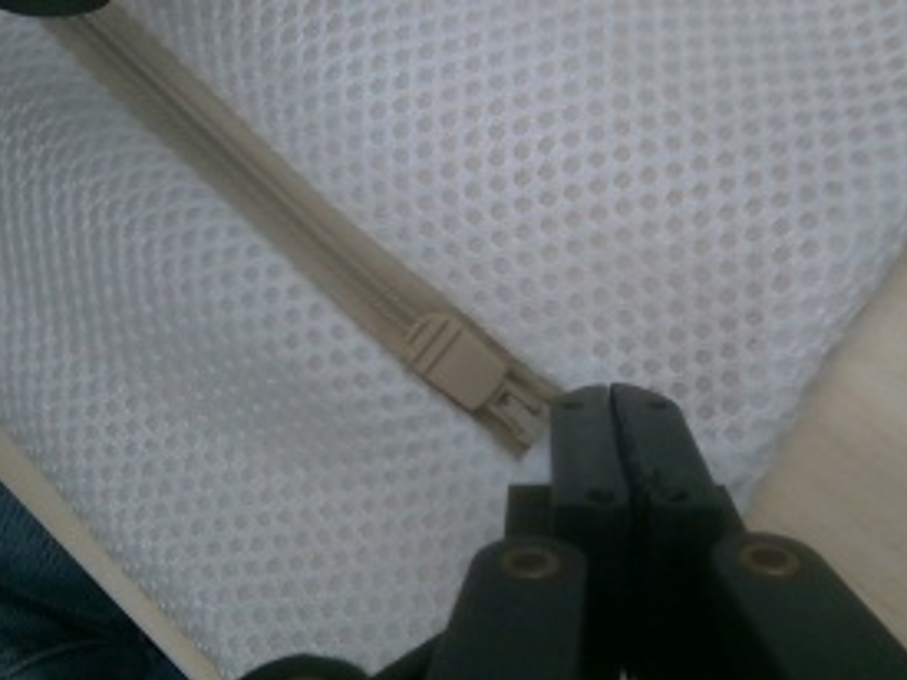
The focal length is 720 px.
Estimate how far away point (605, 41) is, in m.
0.12
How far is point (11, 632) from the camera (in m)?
0.21
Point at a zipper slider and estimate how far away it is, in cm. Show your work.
Pixel: (453, 358)
Edge pixels: (458, 402), (497, 353)
Apparent size = sqrt((497 - 458)**2 + (402 - 353)**2) = 63 px
Real size ~ 1.0 cm
Depth = focal length * real size / apparent size = 720 * 1.0 / 63 = 11.4 cm
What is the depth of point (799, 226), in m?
0.11
